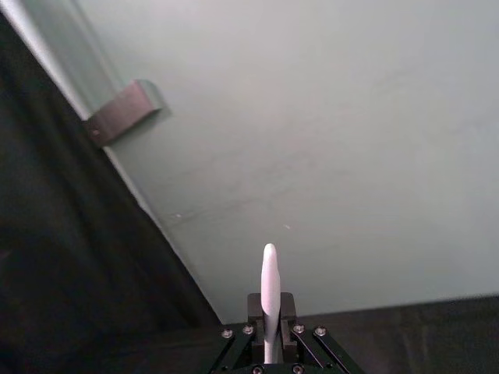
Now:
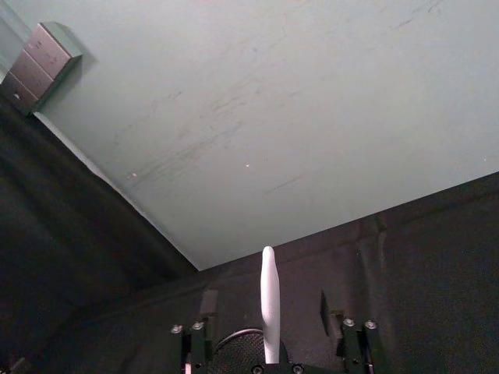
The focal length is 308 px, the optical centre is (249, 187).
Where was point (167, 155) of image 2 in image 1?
[213, 204]
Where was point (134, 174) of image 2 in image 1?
[178, 215]
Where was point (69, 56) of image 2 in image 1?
[150, 108]
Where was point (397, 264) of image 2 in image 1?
[441, 361]
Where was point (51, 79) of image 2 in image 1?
[128, 124]
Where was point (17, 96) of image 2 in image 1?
[96, 132]
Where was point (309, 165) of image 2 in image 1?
[347, 237]
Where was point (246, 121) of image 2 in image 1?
[294, 188]
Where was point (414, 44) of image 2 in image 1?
[461, 148]
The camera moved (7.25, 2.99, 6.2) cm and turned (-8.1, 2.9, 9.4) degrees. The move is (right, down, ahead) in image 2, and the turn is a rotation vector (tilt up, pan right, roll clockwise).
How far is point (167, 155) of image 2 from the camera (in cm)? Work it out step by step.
Same point in image 1: (213, 204)
Lens distortion: small
Corrected for the turn = (213, 204) rotated by (8.1, -2.9, -9.4) degrees = (197, 168)
Disparity in x = 197 - 167 = 30 px
Pixels from centre = 197 - 249 = -52 px
Depth = (focal length × move right - pixels from centre × move ahead) / disparity = (308 × 7.25 - (-52) × 6.2) / 30 = (2233 - (-322.4)) / 30 = 2555.4 / 30 = 85.2 cm
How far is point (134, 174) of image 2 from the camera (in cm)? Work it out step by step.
Same point in image 1: (178, 215)
Lens distortion: small
Corrected for the turn = (178, 215) rotated by (8.1, -2.9, -9.4) degrees = (164, 184)
Disparity in x = 164 - 134 = 30 px
Pixels from centre = 164 - 249 = -85 px
Depth = (focal length × move right - pixels from centre × move ahead) / disparity = (308 × 7.25 - (-85) × 6.2) / 30 = (2233 - (-527)) / 30 = 2760 / 30 = 92.0 cm
